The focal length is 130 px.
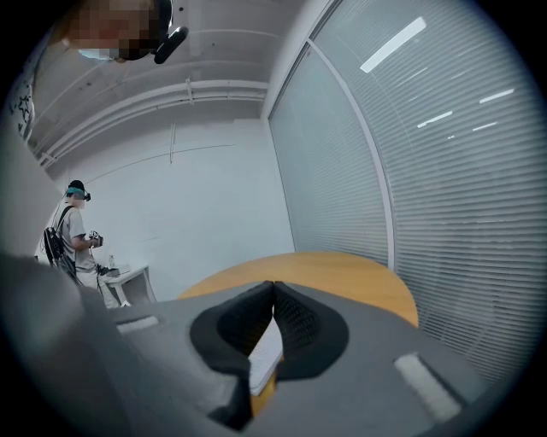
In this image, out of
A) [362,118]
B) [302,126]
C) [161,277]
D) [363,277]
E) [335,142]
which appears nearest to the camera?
[363,277]

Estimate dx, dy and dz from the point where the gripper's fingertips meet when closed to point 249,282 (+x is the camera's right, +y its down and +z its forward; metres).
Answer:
(-0.121, 0.281, 0.507)

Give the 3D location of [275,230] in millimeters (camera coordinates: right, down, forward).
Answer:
(9, 183, 1687)

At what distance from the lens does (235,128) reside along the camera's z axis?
1725mm

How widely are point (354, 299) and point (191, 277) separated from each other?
1709mm

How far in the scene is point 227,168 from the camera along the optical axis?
1.619m

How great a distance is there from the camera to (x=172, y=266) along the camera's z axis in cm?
128.4

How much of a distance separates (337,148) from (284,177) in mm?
812

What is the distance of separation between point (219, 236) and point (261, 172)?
1.028 metres

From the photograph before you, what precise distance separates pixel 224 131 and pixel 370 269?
227.0 centimetres

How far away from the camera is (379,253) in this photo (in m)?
0.573

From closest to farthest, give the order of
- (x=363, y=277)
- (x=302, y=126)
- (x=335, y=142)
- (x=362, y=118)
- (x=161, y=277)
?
1. (x=363, y=277)
2. (x=362, y=118)
3. (x=335, y=142)
4. (x=302, y=126)
5. (x=161, y=277)

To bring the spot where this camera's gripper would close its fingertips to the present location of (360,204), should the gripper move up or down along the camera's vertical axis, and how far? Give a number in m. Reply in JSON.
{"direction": "up", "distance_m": 0.125}

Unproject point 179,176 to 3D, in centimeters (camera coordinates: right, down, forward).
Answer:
(-123.8, -53.3, 141.8)

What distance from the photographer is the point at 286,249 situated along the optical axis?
161.7 cm

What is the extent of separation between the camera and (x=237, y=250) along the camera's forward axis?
60.44 inches

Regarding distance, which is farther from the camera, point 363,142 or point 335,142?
point 335,142

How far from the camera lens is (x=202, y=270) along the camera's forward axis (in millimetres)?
1393

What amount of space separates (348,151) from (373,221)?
1.402 feet

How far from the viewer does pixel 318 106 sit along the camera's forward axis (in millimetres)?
755

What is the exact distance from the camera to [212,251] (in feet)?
4.763

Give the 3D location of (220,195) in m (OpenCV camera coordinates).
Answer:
(-0.686, -0.281, 1.555)

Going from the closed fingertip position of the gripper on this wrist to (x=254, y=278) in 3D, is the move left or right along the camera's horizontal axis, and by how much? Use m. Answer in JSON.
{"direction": "left", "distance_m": 0.103}

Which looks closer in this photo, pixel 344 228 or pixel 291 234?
pixel 344 228

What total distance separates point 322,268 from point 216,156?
180.7 centimetres

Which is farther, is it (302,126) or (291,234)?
(291,234)

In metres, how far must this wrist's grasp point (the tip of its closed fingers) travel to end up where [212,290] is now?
0.634
